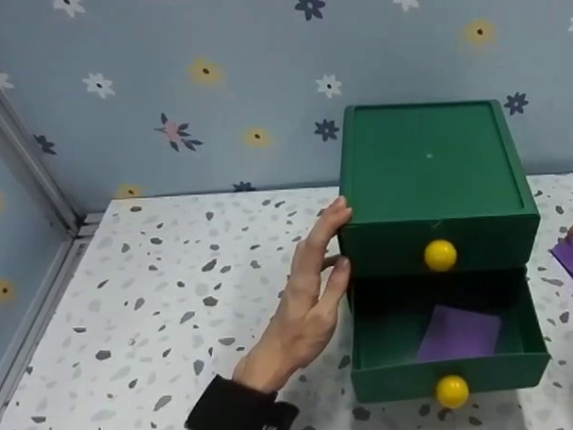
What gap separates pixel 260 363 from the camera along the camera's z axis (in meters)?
0.46

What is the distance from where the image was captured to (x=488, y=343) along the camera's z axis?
46.7 centimetres

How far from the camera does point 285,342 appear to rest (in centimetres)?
45.4

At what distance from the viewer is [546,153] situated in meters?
0.76

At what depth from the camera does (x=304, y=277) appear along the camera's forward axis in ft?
1.49

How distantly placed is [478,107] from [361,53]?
0.21 meters

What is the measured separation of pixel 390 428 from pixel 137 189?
0.58 metres

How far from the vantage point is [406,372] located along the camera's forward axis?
1.461ft

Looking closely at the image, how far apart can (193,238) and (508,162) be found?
500 millimetres

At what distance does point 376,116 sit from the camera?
0.57m

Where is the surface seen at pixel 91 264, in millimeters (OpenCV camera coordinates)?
(-272, 73, 810)

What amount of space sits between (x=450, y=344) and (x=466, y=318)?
1.44 inches

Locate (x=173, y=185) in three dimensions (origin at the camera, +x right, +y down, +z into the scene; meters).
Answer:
(-0.177, -0.046, 0.889)

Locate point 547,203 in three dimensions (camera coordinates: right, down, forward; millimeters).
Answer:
(407, -21, 723)

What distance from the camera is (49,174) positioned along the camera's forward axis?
34.87 inches

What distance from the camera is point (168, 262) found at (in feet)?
2.57
